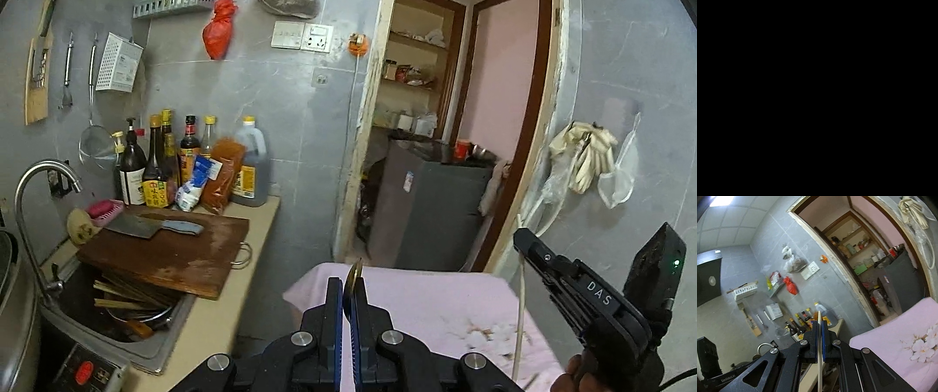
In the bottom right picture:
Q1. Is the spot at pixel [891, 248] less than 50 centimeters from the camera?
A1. no

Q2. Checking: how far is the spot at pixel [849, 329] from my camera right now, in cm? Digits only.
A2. 80.0

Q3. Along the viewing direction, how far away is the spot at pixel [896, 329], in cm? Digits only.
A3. 27.2

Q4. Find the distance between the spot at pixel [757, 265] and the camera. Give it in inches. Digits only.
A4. 41.5

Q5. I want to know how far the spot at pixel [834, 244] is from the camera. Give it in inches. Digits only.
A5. 70.7

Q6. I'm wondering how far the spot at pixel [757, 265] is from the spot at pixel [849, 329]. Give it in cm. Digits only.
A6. 131.0

